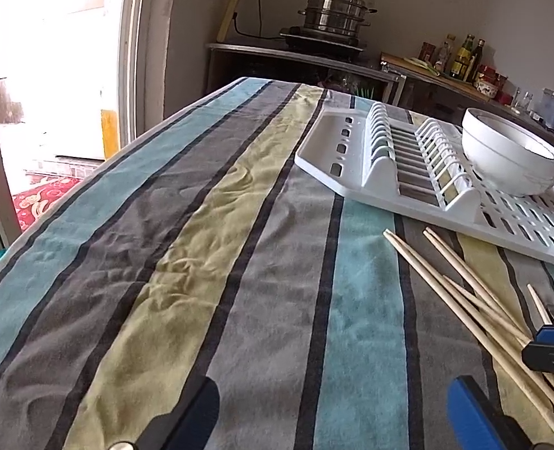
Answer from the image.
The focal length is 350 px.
Operator: How far is point (325, 212) from where the picture was taken (mm)? Roughly is fine. Just the number.
Robot: 272
Operator: At what distance from the camera does point (414, 308) appear (mm)? Roughly is fine. Just the number.
Robot: 196
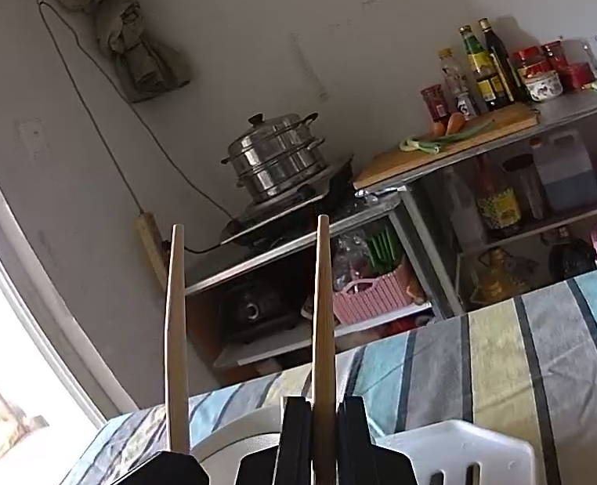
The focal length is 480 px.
Operator: How far is point (229, 179) from where the picture was taken (mm)? Roughly is fine. Just the number.
Robot: 1661
Operator: At what distance from the camera does point (589, 391) appear (mm)? Roughly is fine. Just the number.
Robot: 251
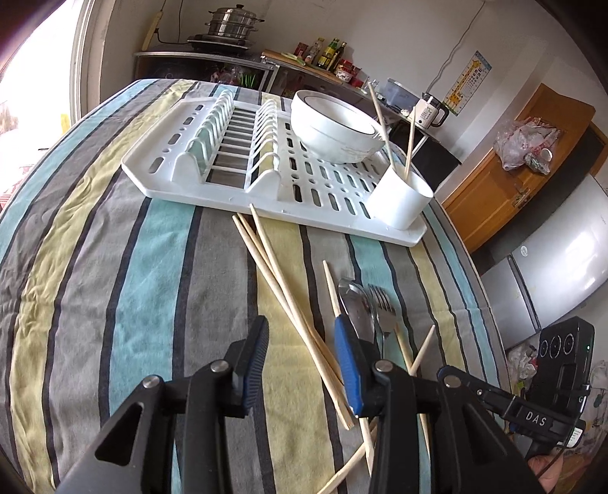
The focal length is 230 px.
Operator: How far is point (424, 96) from where the picture was taken (mm)? Roughly is fine. Just the number.
Robot: 1004
Operator: At what distance from the camera does point (429, 129) appear (mm)? Roughly is fine. Just the number.
Robot: 1179
